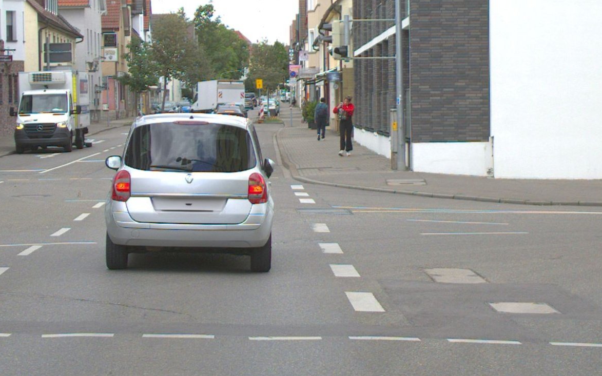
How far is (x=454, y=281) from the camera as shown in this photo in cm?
1719

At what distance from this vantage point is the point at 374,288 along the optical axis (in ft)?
53.1

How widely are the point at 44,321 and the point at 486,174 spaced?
2679 centimetres

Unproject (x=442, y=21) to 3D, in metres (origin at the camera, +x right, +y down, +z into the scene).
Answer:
(3.15, -3.70, 39.31)

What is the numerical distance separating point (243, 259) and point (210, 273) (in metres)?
0.48

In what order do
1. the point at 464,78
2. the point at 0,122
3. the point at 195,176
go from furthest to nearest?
the point at 0,122
the point at 464,78
the point at 195,176

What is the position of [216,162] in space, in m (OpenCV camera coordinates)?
(-0.80, -0.24, 16.66)

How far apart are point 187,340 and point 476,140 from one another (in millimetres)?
27668

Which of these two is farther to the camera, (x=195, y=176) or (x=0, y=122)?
(x=0, y=122)

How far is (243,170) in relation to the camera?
1676 centimetres

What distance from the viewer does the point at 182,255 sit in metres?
17.1

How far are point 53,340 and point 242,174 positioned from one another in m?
4.83

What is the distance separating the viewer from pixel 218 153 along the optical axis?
16738mm

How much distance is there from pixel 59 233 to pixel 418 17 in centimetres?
2109

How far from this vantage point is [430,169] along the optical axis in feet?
129

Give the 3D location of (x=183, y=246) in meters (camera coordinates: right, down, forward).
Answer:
(-1.10, 0.55, 16.58)

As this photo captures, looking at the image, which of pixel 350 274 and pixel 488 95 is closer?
pixel 350 274

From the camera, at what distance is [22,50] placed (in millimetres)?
77417

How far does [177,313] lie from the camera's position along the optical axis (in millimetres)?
13848

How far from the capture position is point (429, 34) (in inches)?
1551

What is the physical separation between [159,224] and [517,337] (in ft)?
16.1

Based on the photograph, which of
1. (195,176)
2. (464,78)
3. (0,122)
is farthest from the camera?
(0,122)
